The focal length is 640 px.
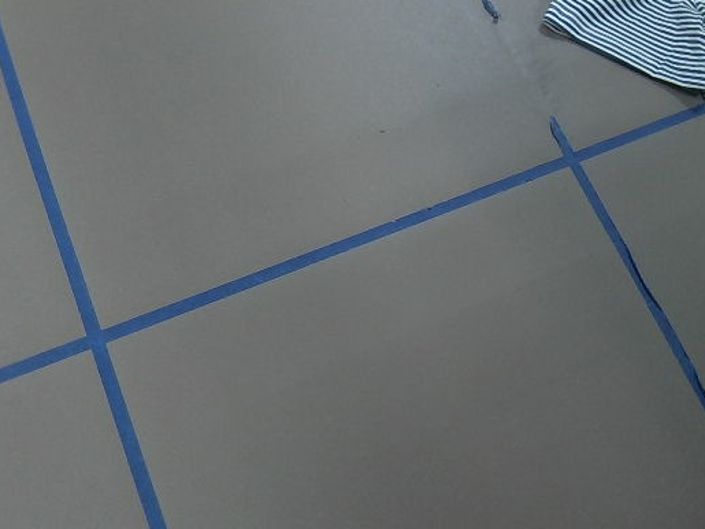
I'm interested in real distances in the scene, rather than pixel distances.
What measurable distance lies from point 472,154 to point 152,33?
11.17 inches

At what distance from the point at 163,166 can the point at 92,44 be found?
124mm

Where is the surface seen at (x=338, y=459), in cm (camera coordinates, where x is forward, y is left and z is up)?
(44.7, 0.9, -13.6)

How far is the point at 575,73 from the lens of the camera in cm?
55.9

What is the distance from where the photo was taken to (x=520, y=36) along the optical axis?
566 mm

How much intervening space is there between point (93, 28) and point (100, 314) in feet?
0.791

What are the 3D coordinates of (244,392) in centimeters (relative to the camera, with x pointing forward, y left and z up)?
(45.5, 7.6, -9.0)

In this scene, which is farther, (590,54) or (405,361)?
(590,54)

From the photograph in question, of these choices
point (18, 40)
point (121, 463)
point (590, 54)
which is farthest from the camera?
point (590, 54)

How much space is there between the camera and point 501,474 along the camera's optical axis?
1.483ft

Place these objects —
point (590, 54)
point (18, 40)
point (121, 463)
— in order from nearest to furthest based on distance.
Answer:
1. point (121, 463)
2. point (18, 40)
3. point (590, 54)

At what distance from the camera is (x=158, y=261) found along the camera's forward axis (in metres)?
0.478

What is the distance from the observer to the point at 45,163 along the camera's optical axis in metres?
0.493

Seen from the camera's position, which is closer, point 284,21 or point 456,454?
point 456,454

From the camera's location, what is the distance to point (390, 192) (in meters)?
0.510

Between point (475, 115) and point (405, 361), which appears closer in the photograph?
point (405, 361)

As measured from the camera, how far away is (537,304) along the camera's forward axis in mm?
492

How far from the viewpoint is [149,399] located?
449 millimetres

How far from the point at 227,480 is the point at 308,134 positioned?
26.8 centimetres

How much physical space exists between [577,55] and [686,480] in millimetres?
367

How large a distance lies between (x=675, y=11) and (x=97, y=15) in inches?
20.47

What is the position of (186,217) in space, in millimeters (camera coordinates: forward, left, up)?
(490, 125, 36)

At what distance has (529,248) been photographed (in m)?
0.505
